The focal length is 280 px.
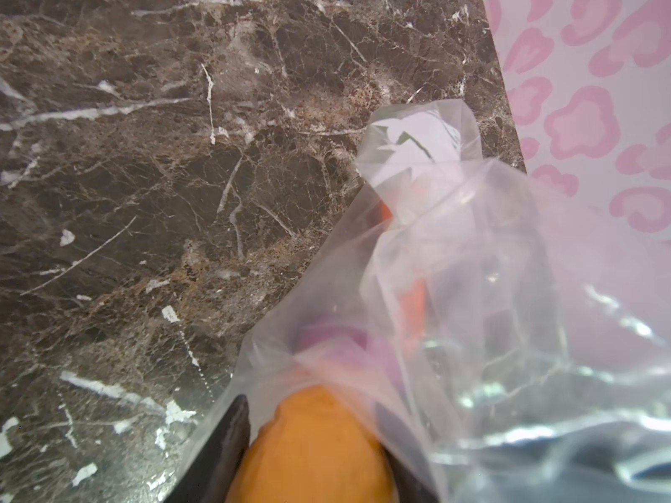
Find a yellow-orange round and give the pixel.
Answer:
[311,449]

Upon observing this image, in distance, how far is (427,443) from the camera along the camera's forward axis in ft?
0.293

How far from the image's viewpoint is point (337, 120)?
25.6cm

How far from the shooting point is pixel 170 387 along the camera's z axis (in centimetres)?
16.6

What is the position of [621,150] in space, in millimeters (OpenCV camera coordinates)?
(375, -125, 407)

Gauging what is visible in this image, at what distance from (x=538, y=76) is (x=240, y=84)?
462 mm

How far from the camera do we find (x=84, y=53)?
15.9cm

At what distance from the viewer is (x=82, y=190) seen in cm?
15.2

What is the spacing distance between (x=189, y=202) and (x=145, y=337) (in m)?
0.084

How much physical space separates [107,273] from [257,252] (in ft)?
0.300

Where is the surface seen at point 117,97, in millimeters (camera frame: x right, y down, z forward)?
(-138, -91, 166)

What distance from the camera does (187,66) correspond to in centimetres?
19.0

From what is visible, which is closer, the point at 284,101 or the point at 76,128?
the point at 76,128

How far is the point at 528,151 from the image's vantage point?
0.485m

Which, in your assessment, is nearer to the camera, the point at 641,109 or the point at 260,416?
the point at 260,416

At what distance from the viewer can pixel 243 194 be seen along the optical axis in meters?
0.203

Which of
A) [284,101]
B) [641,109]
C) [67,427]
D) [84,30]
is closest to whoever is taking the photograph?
[67,427]

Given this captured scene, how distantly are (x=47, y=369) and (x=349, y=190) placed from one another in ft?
0.757
